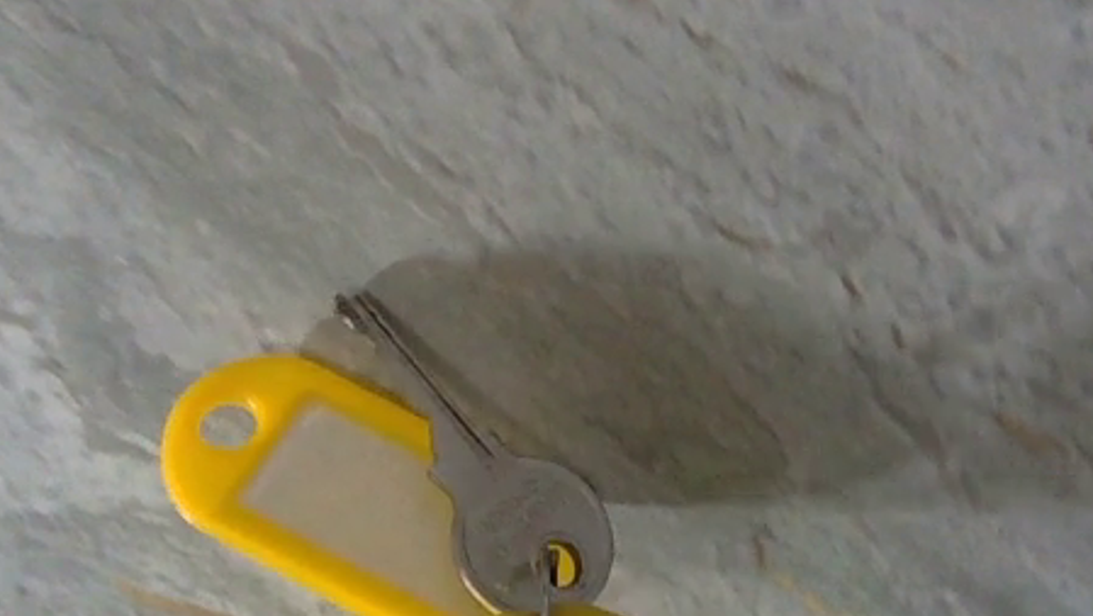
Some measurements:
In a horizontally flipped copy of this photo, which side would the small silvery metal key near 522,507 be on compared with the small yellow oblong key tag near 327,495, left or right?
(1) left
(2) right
(1)
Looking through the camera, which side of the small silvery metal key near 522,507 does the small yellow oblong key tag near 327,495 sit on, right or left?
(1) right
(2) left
(2)
